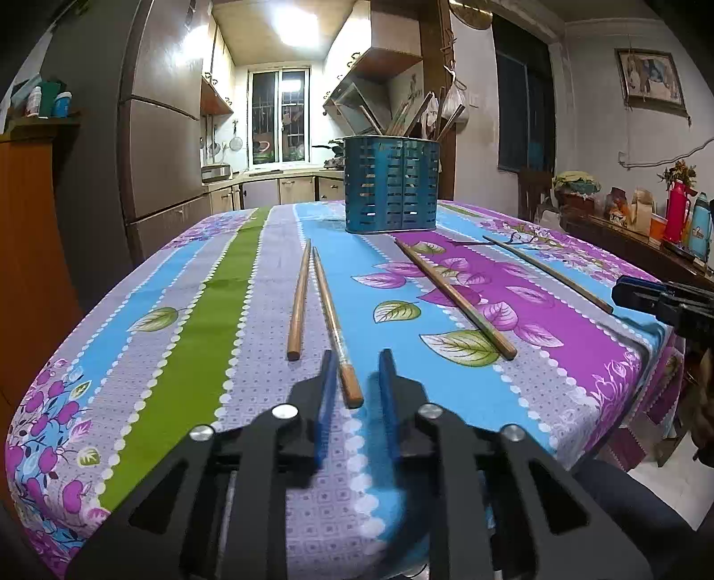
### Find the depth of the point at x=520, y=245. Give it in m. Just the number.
0.324

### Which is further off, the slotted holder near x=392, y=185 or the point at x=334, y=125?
point at x=334, y=125

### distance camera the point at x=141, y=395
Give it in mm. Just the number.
100

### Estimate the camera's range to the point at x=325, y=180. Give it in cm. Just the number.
210.7

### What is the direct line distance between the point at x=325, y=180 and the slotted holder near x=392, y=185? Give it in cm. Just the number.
196.2

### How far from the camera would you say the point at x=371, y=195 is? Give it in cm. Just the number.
35.1

